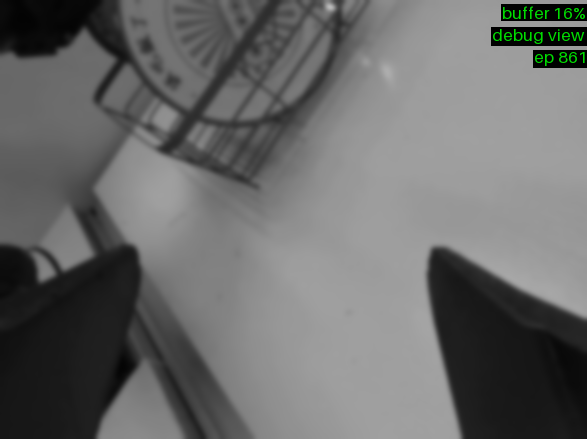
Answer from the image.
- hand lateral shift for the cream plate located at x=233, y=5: 0.056 m left
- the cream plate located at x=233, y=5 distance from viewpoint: 0.441 m
